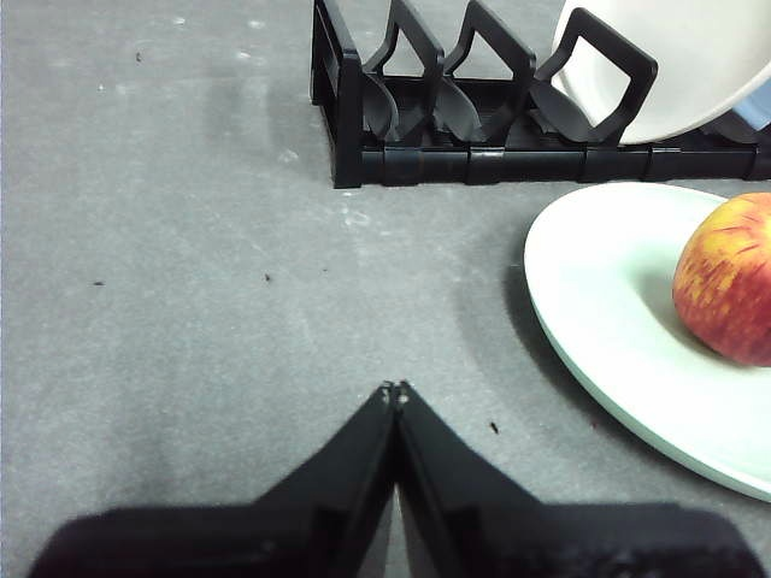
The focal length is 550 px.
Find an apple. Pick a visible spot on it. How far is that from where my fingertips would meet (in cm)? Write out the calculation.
Where the fingertips would meet: at (393, 400), depth: about 13.3 cm
Apple: at (729, 295), depth: about 22.9 cm
Forward = object depth - fingertip depth = 22.9 - 13.3 = 9.6 cm
Right of the fingertips: about 14.0 cm
Down from the fingertips: about -2.4 cm
Straight-line distance = sqrt(forward^2 + right^2 + down^2) = sqrt(9.6^2 + 14.0^2 + (-2.4)^2) = 17.1 cm
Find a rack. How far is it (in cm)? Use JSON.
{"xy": [483, 157], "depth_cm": 34.1}
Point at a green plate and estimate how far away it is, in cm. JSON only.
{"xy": [604, 312], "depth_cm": 27.3}
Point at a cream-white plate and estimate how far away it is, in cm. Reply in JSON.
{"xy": [699, 62], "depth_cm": 35.0}
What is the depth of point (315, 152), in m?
0.352
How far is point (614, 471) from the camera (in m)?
0.212
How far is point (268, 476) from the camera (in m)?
0.193
